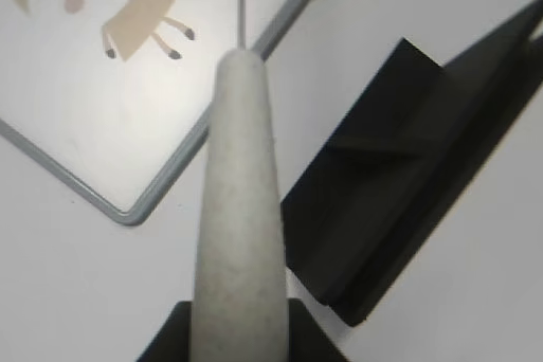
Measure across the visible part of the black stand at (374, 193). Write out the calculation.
Physical span ≈ 14.8 cm
Endpoints: (306, 286), (495, 30)
Span in the image = sqrt((495 - 306)^2 + (286 - 30)^2) = 318 px
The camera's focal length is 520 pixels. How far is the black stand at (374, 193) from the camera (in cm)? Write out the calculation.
Distance from the camera = focal length * physical span / span in the image = 520 * 14.8 / 318 = 24.2 cm
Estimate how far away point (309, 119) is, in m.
0.322
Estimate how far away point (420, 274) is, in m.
0.329
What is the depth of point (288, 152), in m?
0.324
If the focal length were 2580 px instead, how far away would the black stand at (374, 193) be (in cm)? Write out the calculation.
Distance from the camera = focal length * physical span / span in the image = 2580 * 14.8 / 318 = 120.1 cm
